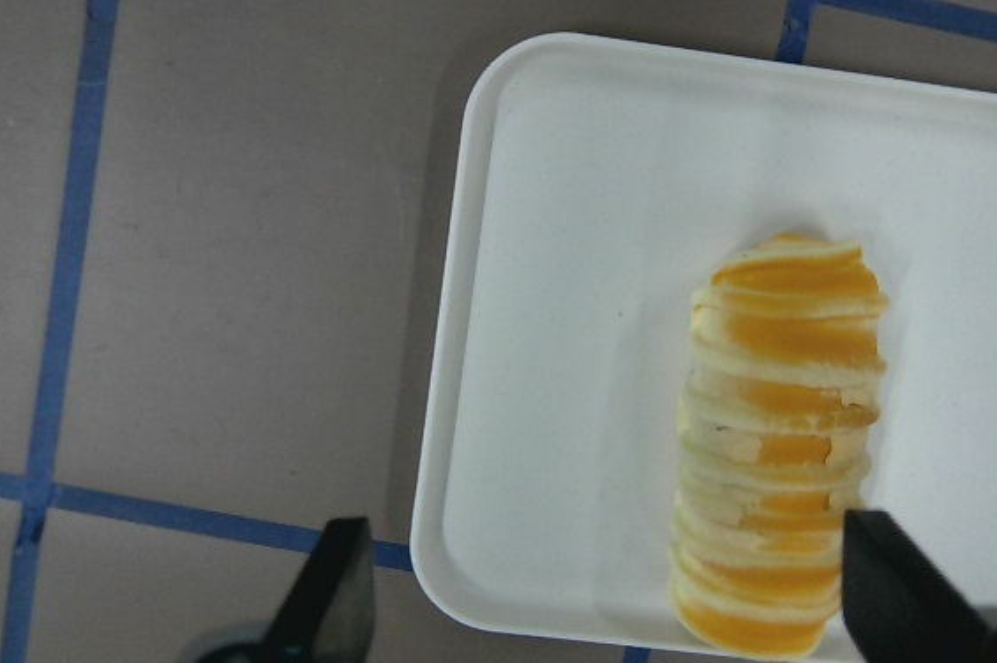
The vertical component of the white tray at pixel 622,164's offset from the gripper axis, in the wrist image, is 69 millimeters up.
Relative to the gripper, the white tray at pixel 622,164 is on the right.
